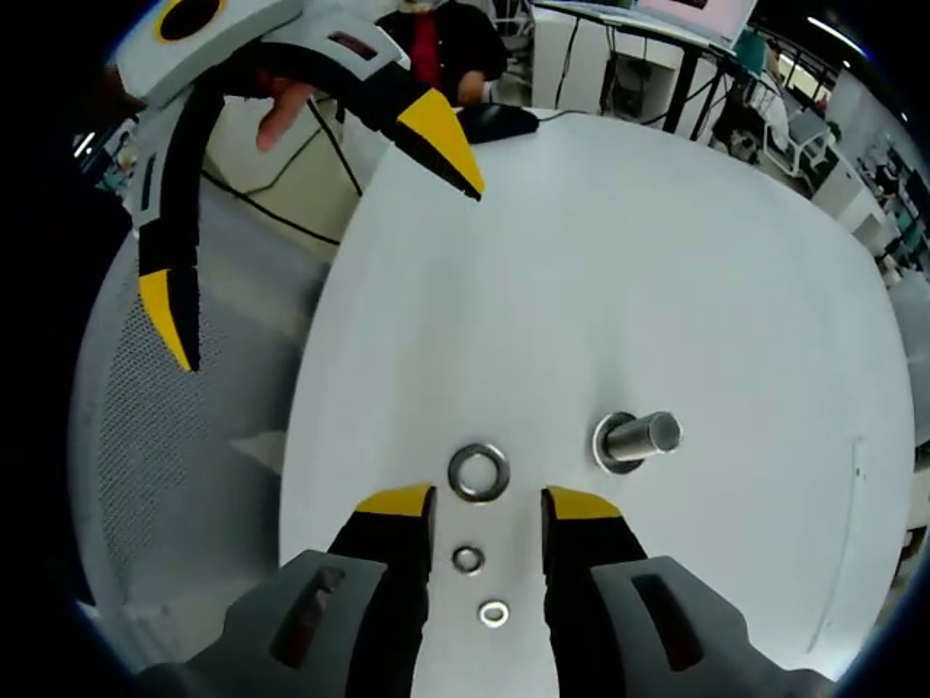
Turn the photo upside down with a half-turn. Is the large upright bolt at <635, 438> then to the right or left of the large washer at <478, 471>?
left

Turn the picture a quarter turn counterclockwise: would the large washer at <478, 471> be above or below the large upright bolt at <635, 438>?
below

